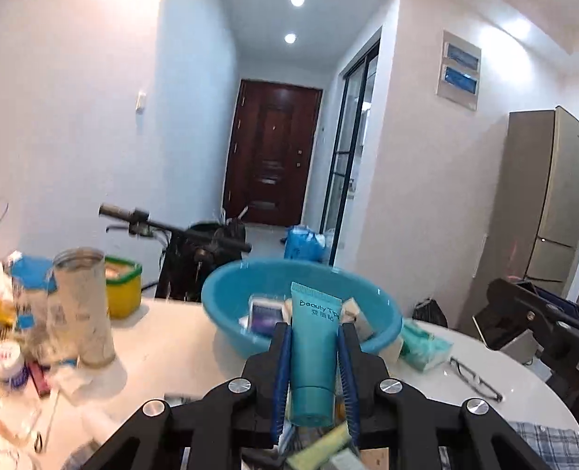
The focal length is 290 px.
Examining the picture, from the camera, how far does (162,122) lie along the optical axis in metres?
1.49

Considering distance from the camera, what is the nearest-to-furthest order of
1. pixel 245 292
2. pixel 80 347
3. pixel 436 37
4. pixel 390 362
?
1. pixel 80 347
2. pixel 390 362
3. pixel 245 292
4. pixel 436 37

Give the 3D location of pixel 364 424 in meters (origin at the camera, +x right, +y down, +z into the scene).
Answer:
(0.019, 0.050, 0.062)

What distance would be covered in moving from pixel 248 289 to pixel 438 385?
0.41 metres

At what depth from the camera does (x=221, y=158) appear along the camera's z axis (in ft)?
11.53

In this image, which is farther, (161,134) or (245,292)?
(161,134)

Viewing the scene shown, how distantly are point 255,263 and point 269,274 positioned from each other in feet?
0.13

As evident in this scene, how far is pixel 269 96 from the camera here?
3849mm

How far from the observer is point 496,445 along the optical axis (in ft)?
0.14

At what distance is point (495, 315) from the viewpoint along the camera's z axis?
137mm

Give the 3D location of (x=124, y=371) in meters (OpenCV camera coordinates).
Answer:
(-0.256, 0.199, 0.346)

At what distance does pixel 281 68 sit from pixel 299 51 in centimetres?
71.0

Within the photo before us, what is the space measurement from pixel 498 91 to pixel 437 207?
3.284 ft

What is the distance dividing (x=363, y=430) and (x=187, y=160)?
2.33 m

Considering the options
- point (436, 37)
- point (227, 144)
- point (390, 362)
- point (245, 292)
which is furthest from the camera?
point (227, 144)

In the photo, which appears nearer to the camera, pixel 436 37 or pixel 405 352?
pixel 405 352

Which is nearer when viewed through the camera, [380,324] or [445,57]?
[380,324]

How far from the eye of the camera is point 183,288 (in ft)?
3.93

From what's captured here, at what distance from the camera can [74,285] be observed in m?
0.29

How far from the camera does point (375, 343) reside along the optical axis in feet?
1.19

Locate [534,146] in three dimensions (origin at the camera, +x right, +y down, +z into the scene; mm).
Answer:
(1479, -596, 1226)

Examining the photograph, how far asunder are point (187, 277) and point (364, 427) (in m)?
1.24

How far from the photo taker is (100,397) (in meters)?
0.28
